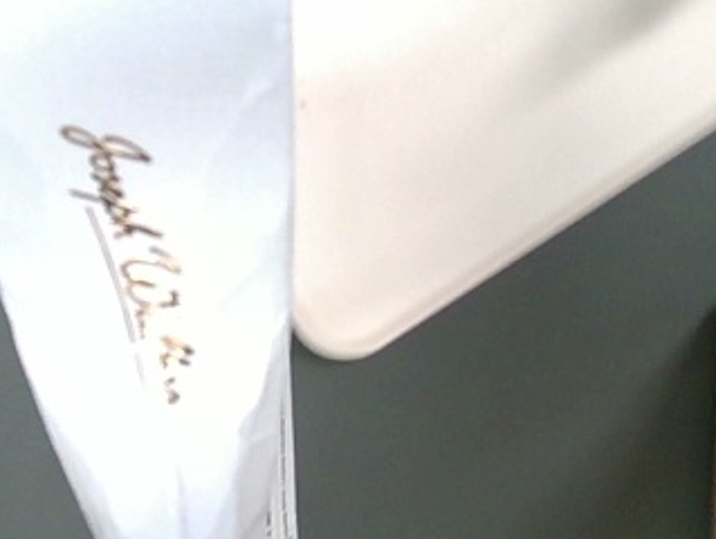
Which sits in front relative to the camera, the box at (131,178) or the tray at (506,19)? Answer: box
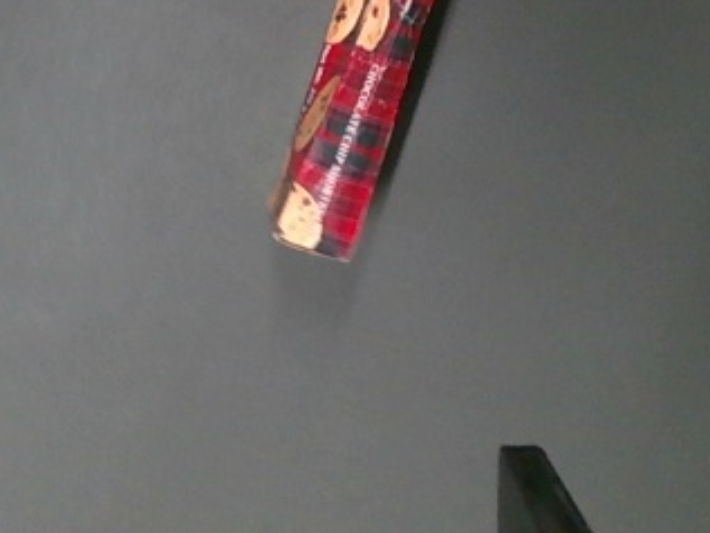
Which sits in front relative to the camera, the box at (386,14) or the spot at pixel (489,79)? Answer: box at (386,14)
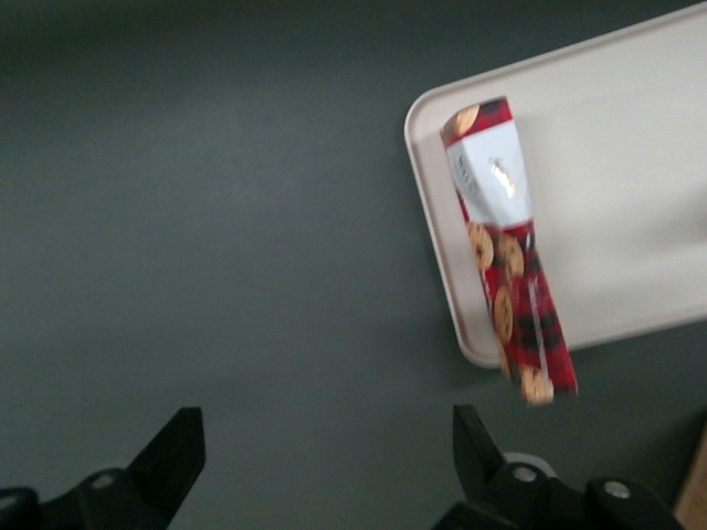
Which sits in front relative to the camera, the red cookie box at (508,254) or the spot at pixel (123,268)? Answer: red cookie box at (508,254)
